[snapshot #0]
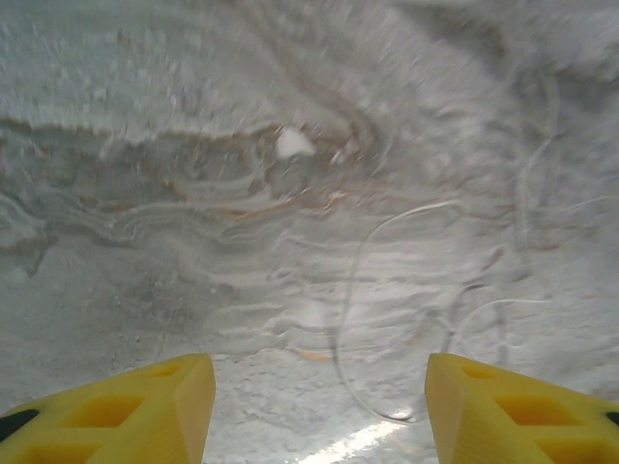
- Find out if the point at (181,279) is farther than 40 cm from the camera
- No
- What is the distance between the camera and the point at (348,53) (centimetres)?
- Roughly 23.5 cm from the viewpoint.
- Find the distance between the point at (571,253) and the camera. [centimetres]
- The camera is 27.3 cm from the point at (571,253).
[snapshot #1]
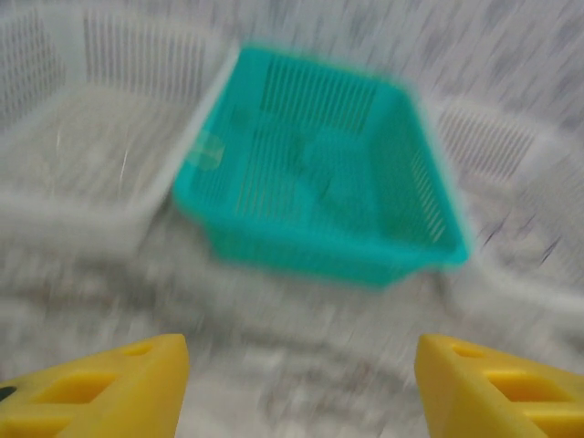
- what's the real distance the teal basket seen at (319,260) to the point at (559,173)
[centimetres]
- 44.4 cm or so.
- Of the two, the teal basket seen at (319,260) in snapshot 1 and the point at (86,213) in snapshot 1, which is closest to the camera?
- The point at (86,213) in snapshot 1 is closer.
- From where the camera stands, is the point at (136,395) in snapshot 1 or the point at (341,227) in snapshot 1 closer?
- The point at (136,395) in snapshot 1.
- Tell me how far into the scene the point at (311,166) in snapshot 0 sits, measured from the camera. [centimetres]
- The depth is 20.9 cm.
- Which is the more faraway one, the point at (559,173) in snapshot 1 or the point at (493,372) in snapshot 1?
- The point at (559,173) in snapshot 1, it's more distant.
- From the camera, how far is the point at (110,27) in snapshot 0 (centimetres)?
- Close to 18.4 cm.
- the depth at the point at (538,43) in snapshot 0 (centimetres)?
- It's roughly 30.8 cm from the lens.
